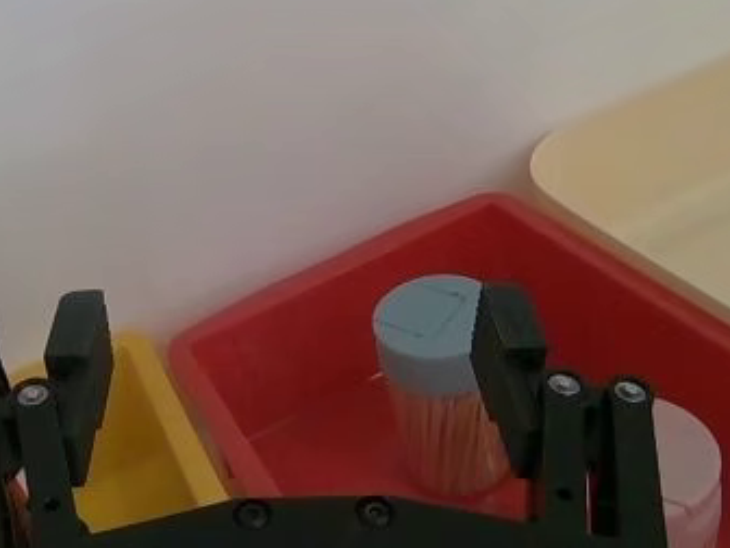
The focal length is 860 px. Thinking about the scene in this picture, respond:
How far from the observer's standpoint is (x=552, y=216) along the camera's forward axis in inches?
16.08

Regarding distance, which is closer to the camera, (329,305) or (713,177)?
(329,305)

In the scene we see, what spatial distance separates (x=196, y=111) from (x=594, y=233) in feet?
0.584

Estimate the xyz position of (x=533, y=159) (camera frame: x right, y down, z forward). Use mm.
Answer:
(84, -58, 441)

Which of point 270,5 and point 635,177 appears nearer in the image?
point 270,5

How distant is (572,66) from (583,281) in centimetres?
14.0

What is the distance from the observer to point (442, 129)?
43.1cm

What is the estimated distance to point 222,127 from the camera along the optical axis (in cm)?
36.6

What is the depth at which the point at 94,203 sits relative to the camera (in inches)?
13.66

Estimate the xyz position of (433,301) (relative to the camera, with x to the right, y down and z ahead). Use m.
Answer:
(0.026, 0.010, 0.344)

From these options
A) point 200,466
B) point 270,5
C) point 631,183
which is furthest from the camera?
point 631,183

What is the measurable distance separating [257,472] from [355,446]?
10.3cm

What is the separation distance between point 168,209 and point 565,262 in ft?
0.575

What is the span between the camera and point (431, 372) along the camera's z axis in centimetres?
32.4

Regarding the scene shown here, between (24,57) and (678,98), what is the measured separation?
36.7cm

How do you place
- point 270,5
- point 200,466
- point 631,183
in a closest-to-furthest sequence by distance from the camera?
1. point 200,466
2. point 270,5
3. point 631,183

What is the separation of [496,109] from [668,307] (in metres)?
0.150

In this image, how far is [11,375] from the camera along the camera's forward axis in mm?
356

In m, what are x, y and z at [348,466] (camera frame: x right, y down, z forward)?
(-0.008, 0.086, 0.391)

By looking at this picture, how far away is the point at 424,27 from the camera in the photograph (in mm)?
402

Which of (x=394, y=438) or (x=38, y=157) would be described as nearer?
(x=38, y=157)

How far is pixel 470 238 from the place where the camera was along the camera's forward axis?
43.1 cm

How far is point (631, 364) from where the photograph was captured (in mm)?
368
